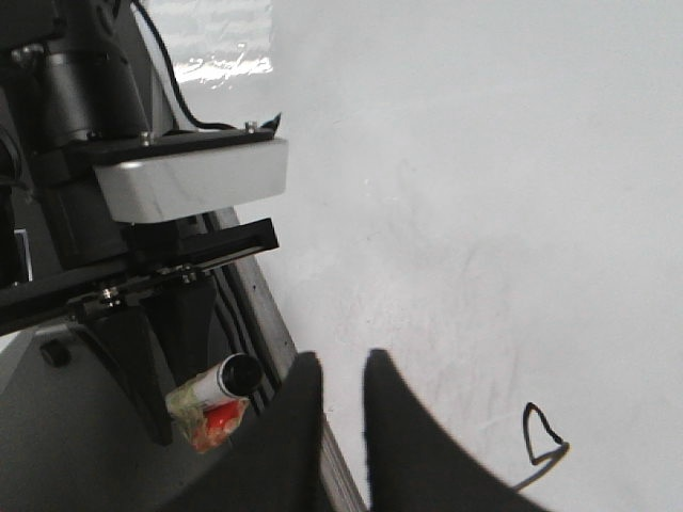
From this vantage point, how far off is point x=324, y=190? No need to be exact. -> 440 mm.
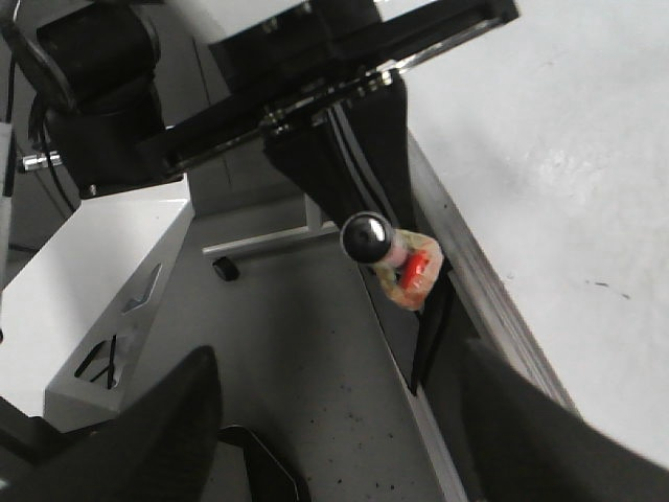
From this vantage point, how far off is point x=199, y=435? No need to be exact. -> 96 mm.
